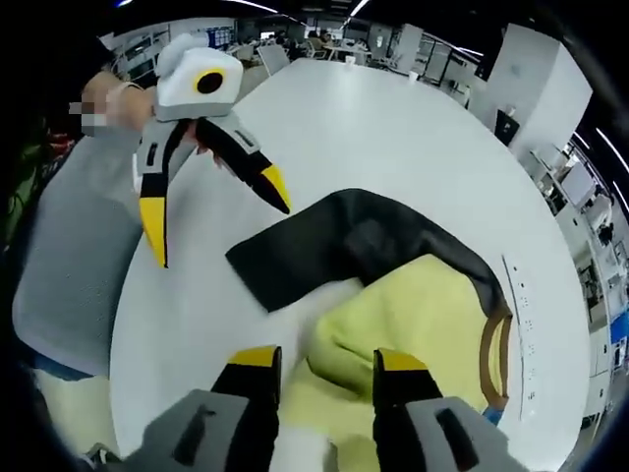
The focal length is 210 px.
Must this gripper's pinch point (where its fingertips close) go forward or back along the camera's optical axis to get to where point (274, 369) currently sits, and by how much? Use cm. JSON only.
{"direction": "back", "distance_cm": 4.2}

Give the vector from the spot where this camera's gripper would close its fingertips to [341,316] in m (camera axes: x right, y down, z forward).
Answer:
(0.002, -0.004, 0.036)

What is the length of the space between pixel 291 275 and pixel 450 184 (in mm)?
342

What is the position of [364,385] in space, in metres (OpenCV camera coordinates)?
(0.030, 0.102, 0.135)

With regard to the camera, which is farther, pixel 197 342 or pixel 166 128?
pixel 197 342

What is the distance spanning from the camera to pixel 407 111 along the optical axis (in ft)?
1.710

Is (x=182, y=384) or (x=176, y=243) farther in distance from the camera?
(x=176, y=243)

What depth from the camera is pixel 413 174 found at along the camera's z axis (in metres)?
0.326

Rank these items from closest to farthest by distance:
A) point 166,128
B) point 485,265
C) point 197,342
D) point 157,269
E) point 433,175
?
1. point 166,128
2. point 197,342
3. point 157,269
4. point 485,265
5. point 433,175

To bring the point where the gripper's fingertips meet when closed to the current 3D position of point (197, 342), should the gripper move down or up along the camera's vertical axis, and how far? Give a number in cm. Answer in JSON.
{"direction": "down", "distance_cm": 3.1}

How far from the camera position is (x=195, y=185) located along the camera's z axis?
0.261 m

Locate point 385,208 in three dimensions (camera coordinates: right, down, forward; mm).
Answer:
(75, -54, 247)

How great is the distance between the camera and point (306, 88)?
51.7 cm

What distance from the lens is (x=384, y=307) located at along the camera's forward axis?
0.580ft

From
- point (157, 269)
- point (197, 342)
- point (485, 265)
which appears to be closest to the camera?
point (197, 342)

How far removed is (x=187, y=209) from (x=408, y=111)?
0.671 metres

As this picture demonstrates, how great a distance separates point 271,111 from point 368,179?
0.312 m

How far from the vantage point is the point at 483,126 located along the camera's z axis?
747 millimetres

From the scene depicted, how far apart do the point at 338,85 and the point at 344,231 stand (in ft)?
2.263

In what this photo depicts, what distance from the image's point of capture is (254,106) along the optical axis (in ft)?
1.368

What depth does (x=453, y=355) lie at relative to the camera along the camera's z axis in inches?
6.94

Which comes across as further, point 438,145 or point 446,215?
point 438,145

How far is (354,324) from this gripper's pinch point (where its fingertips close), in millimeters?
37

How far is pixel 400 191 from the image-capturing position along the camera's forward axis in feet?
0.969

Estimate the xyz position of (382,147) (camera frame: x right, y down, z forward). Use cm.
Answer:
(11.1, -20.3, 35.6)

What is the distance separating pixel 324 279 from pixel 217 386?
0.148 metres

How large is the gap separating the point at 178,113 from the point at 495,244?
468 mm
